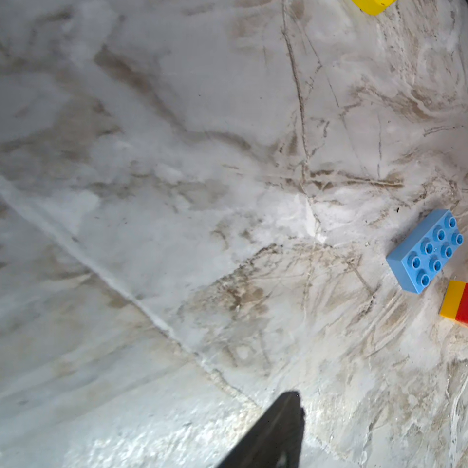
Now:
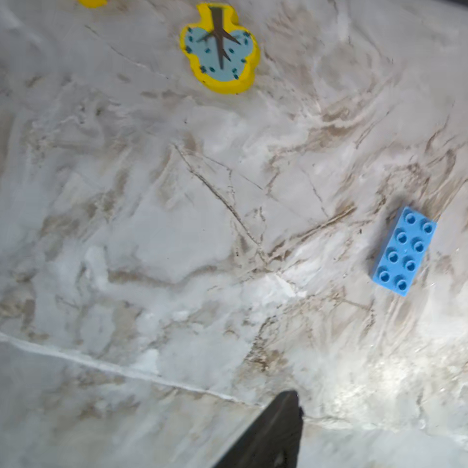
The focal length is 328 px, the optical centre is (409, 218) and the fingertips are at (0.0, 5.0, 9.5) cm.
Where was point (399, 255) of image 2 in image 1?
[431, 250]
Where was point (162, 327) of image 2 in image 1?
[131, 172]
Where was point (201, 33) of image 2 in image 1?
out of view
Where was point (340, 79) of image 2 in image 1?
[435, 74]
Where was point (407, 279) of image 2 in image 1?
[428, 277]
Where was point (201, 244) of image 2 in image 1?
[249, 110]
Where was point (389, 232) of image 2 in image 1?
[422, 225]
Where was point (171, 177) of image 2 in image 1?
[258, 20]
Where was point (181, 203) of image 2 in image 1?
[254, 52]
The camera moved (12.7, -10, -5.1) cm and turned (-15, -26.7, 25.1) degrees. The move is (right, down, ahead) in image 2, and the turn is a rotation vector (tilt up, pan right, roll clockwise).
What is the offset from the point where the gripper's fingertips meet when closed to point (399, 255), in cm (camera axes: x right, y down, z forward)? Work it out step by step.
Same point in image 1: (431, 250)
Lens distortion: small
Without the rotation = (431, 250) rotated by (15, 26.7, -25.1) degrees = (593, 110)
Shift in x = 593 − 399 = 194 px
Pixels from centre = 593 − 409 = 184 px
Depth = (focal length × move right − pixels from centre × move ahead) / shift = (328 × 12.7 − 184 × (-5.1)) / 194 = (4165.6 − (-938.4)) / 194 = 5104 / 194 = 26.3 cm
Right of the camera ≈ -0.8 cm
Down from the camera ≈ 2.8 cm
From the fingertips = (right, down, depth) − fingertips = (-0.8, 2.8, 26.3) − (0.0, 5.0, 9.5) = (-0.8, -2.2, 16.8) cm
Would the fingertips close on that exact spot? no
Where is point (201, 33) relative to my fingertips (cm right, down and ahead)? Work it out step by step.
Same point in image 1: out of view, so can't triangulate
Depth ≈ 23.0 cm
Right of the camera ≈ -14.6 cm
Down from the camera ≈ -12.2 cm
From the fingertips = (right, down, depth) − fingertips = (-14.6, -12.2, 23.0) − (0.0, 5.0, 9.5) = (-14.6, -17.2, 13.5) cm
Would the fingertips close on that exact spot? no
